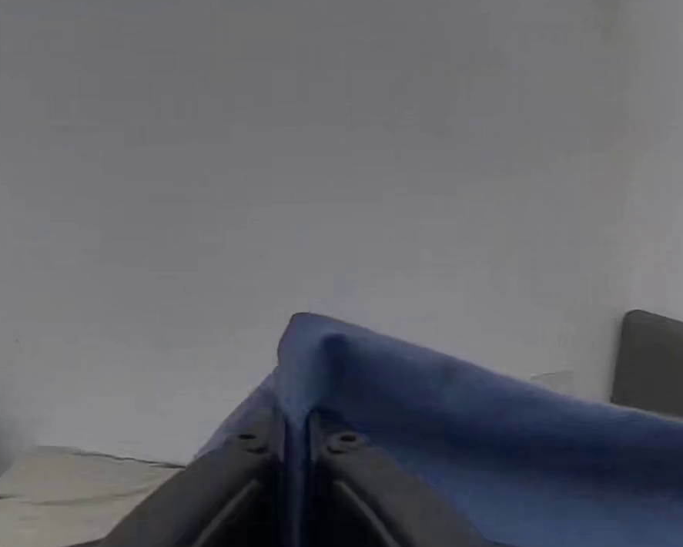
Report the depth value at the surface at <98, 162>. [inches] Just the number. 44.1
Report the depth value at the surface at <50, 137>. [inches] Just the number. 43.0
Report the depth value at the surface at <31, 369>. [inches] Just the number. 46.8
